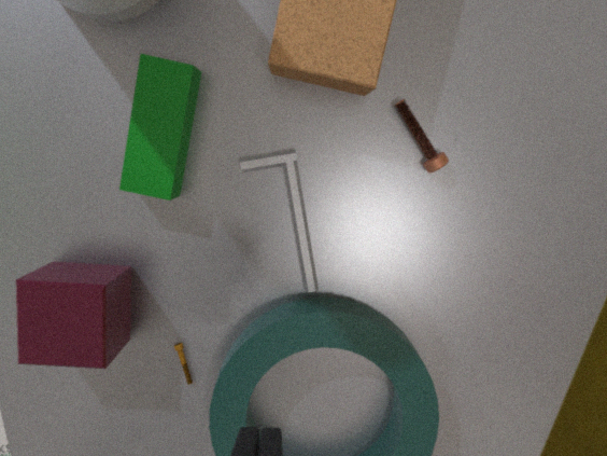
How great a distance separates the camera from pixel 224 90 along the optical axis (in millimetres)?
258

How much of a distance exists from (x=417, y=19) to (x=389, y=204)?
87 millimetres

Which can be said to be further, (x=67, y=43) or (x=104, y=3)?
(x=67, y=43)

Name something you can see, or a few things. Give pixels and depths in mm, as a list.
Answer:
- block (159,127): 239 mm
- bolt (183,362): 274 mm
- hex key (295,207): 261 mm
- cube (73,315): 234 mm

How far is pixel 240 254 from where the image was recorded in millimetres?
270

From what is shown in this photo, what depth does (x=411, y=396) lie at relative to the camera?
0.845 feet

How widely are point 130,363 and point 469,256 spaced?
0.182 m

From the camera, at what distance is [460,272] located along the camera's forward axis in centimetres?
27.3

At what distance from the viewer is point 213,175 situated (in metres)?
0.264

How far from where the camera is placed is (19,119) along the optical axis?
0.258 meters

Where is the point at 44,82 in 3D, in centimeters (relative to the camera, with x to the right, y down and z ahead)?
(-12.1, -6.8, 25.6)

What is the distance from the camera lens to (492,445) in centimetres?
28.8

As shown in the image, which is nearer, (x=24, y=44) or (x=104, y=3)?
(x=104, y=3)

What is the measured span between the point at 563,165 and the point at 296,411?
0.184 m

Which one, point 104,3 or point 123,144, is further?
point 123,144

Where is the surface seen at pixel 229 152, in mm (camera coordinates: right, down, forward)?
(-36, -36, 262)

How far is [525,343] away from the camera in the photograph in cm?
28.0

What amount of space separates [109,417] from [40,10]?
20.3 centimetres
